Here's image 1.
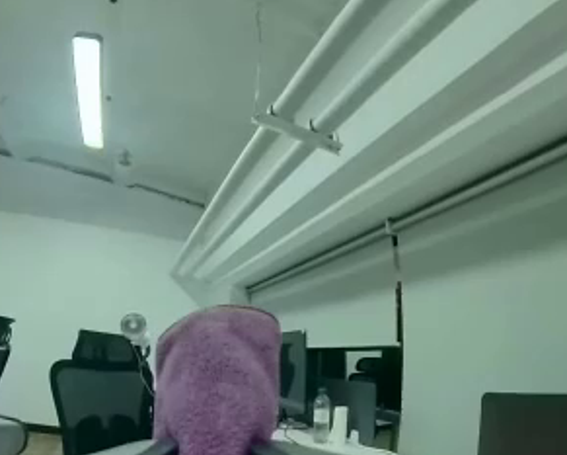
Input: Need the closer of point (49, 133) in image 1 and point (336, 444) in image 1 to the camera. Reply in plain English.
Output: Point (336, 444) in image 1, it seems.
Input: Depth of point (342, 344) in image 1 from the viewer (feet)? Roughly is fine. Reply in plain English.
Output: It's 5 ft away.
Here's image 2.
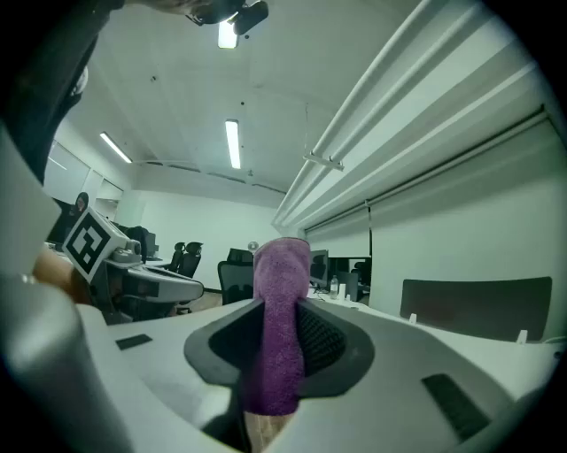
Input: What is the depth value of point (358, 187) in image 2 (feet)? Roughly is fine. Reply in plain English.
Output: About 4 ft from the camera.
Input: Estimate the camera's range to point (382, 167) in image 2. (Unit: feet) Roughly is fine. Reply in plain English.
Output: Looks like 3 ft.
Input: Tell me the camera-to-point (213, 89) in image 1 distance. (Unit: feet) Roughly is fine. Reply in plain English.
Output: Its depth is about 8 ft.
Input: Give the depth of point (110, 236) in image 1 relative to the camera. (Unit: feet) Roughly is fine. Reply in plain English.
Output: The depth is 10 ft.
